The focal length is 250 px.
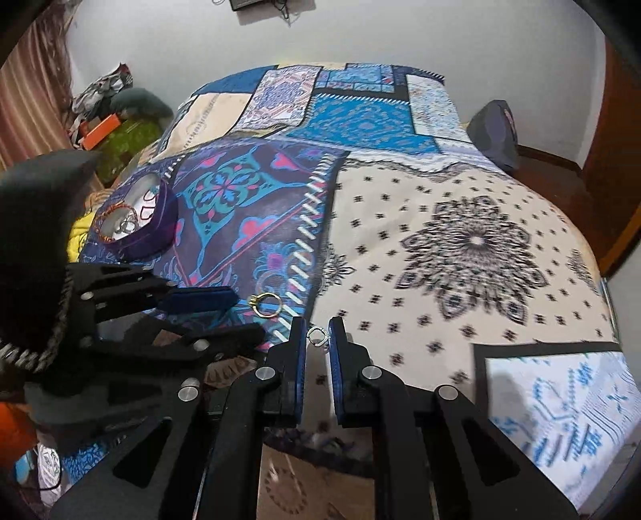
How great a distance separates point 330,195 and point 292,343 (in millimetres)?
134

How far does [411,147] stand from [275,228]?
297mm

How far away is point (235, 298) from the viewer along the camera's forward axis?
17.3 centimetres

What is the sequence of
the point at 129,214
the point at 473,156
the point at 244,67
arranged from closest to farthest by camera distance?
the point at 129,214 → the point at 473,156 → the point at 244,67

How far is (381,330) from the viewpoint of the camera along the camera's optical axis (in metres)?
0.120

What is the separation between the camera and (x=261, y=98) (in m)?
0.527

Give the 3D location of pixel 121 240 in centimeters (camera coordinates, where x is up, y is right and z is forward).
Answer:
(2.3, -18.4, 18.5)

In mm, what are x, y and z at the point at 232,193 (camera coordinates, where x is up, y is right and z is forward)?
(66, -73, 214)

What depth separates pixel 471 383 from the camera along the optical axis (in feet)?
0.240

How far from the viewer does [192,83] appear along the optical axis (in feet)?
3.667

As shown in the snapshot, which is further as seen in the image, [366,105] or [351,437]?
[366,105]

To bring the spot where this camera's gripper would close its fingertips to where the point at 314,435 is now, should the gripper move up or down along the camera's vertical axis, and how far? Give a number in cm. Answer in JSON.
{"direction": "down", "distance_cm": 3.8}

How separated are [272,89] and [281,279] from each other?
1.977 ft

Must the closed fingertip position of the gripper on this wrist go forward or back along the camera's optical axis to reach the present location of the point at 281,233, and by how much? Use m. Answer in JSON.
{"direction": "forward", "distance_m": 0.061}

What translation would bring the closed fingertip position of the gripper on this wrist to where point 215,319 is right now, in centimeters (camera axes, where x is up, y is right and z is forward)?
(-0.4, -7.2, 3.9)

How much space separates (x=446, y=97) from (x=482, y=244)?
21.98 inches

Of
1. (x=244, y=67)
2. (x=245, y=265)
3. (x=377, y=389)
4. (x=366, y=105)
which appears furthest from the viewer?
(x=244, y=67)

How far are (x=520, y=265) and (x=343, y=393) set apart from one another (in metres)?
0.125

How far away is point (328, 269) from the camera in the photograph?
0.574 feet

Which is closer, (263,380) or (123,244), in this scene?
(263,380)

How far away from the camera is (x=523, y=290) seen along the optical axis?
0.317 ft

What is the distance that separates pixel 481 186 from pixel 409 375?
0.157 metres

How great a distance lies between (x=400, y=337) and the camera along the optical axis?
10.9cm

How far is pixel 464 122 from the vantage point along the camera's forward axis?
108.5 centimetres

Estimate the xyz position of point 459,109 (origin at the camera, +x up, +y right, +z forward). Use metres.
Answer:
(0.897, 0.849, 1.030)

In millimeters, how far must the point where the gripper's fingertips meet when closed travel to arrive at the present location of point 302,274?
57

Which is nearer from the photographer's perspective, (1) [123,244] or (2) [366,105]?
(1) [123,244]
